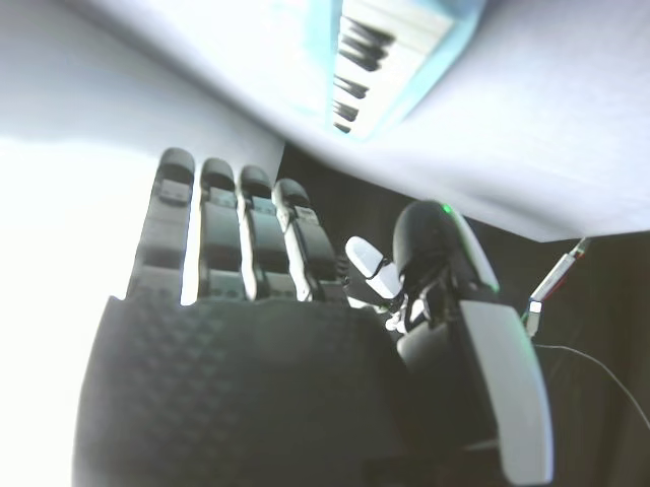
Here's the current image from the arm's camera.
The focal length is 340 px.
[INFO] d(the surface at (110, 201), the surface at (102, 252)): 6.9 centimetres
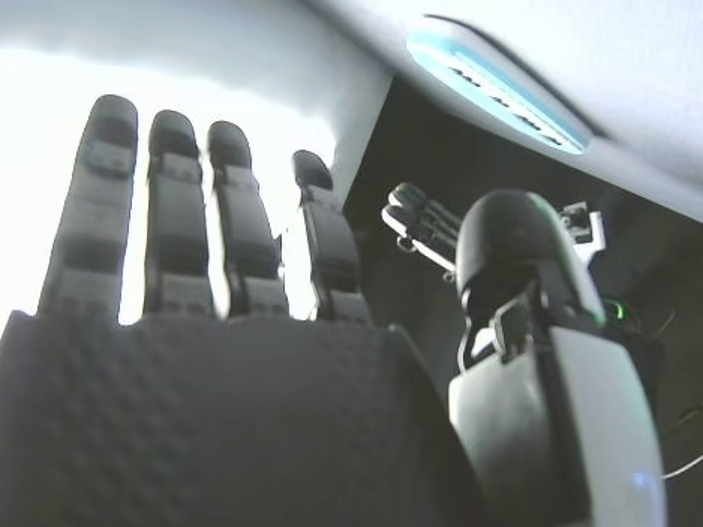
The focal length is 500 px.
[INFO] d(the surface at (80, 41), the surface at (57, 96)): 4.7 centimetres
